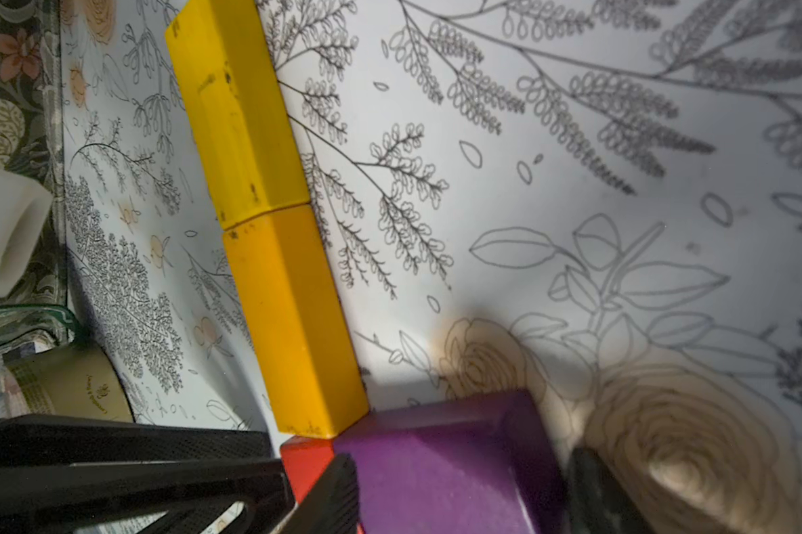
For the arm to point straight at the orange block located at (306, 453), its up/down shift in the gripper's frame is 3 cm down.
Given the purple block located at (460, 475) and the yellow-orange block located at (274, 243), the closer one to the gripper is the purple block.
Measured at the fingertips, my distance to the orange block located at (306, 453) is 6 cm.
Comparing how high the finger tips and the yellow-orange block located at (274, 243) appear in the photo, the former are lower.
